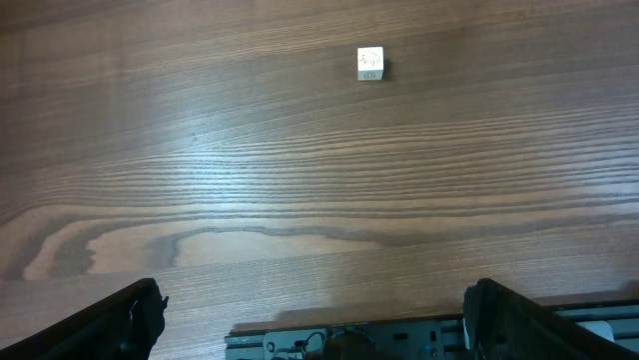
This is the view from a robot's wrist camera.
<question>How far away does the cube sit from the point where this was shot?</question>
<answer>About 38.3 cm</answer>
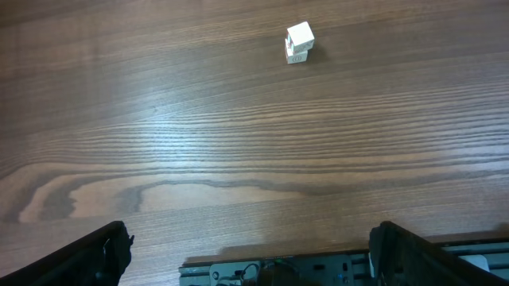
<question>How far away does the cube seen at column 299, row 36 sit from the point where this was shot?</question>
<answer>About 36.1 cm</answer>
